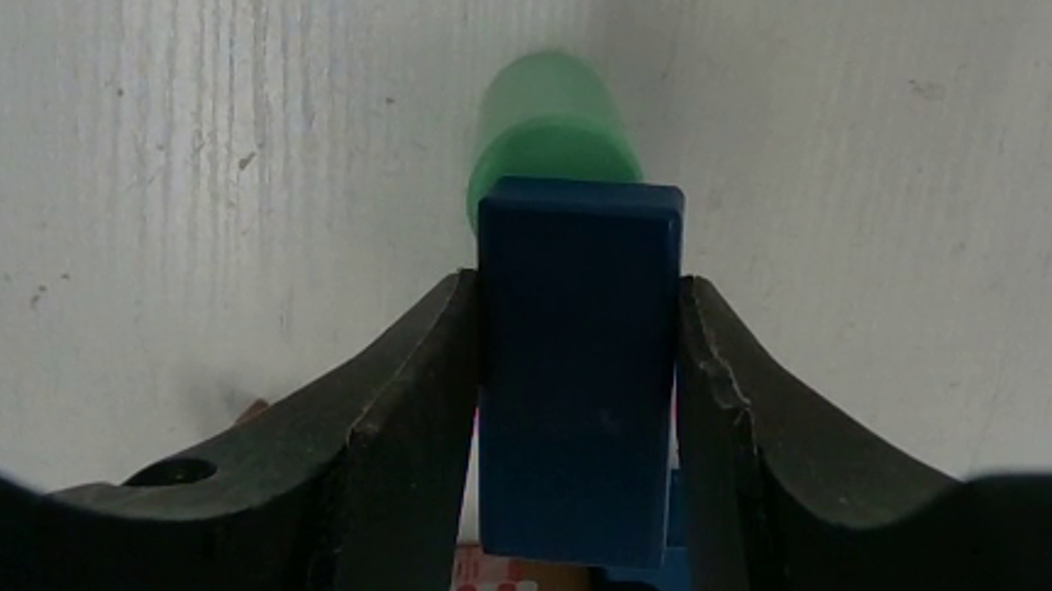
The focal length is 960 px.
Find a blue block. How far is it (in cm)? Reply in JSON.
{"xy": [579, 257], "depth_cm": 13.7}
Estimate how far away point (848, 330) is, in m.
0.233
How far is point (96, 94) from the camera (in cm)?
20.0
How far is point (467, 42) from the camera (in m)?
0.204
